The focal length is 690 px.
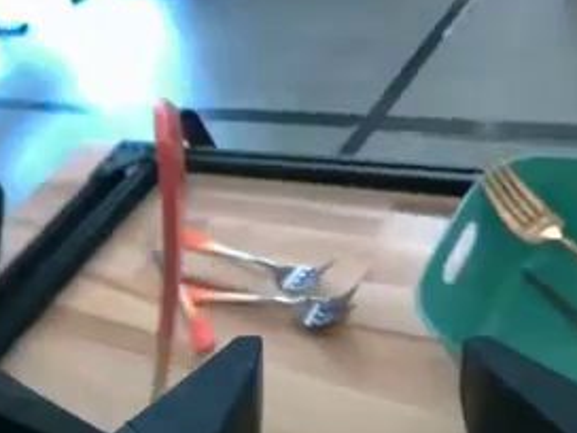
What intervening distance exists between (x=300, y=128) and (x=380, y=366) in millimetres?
1987

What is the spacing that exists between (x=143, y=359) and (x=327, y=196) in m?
0.210

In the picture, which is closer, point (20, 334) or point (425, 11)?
point (20, 334)

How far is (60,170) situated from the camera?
0.846 meters

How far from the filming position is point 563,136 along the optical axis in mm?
1884

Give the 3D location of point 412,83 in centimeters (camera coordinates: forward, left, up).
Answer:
(236.6, -42.4, 44.8)

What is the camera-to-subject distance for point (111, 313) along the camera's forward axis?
607 millimetres

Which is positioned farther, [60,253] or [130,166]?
[130,166]

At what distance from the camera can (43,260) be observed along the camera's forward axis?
27.18 inches

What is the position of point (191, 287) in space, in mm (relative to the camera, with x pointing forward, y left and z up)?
(589, 81, -61)

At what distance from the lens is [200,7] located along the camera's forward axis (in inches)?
143.75

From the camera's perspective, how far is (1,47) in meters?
4.381

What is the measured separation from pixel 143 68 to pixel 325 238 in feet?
9.589

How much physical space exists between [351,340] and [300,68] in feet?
7.709

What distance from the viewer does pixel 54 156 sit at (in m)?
2.954

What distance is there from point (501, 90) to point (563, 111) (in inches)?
9.22

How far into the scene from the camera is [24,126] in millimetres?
3351

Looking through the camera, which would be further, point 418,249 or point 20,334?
point 20,334

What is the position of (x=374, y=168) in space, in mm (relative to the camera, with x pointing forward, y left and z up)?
(595, -74, 40)

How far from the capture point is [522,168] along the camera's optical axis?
16.93 inches

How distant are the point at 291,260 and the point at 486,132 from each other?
1.586 meters

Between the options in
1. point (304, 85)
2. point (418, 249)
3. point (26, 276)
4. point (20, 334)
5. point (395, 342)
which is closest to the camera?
point (395, 342)

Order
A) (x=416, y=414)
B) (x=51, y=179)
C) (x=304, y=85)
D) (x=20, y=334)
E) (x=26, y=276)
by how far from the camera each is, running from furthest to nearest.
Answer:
(x=304, y=85), (x=51, y=179), (x=26, y=276), (x=20, y=334), (x=416, y=414)
